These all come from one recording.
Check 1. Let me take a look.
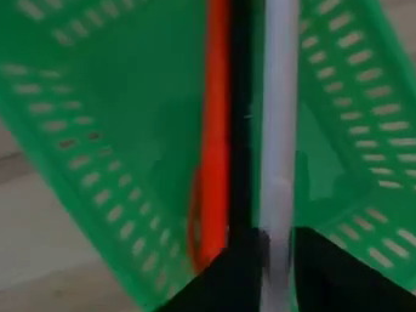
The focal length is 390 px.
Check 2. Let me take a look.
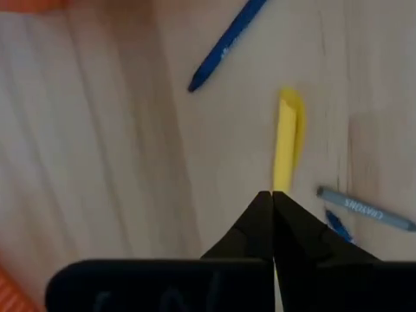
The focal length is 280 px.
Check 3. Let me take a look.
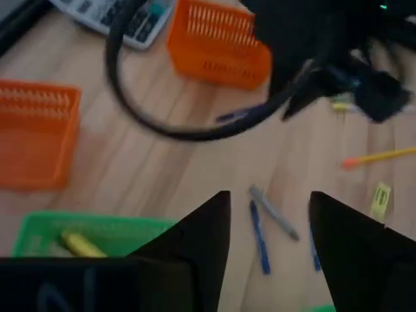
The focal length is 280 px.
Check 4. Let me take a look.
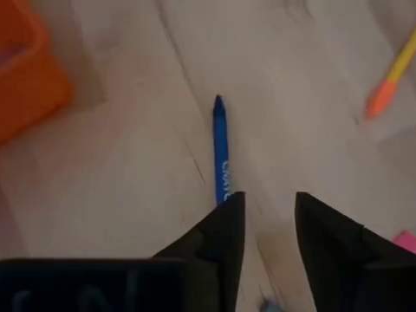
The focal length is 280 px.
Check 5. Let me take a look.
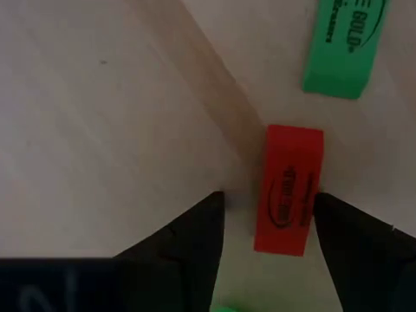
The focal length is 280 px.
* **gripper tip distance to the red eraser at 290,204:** 1 cm
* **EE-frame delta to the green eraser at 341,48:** right: 2 cm, up: 6 cm, back: 0 cm
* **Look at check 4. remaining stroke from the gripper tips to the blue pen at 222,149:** 5 cm
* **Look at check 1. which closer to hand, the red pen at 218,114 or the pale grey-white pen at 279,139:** the pale grey-white pen
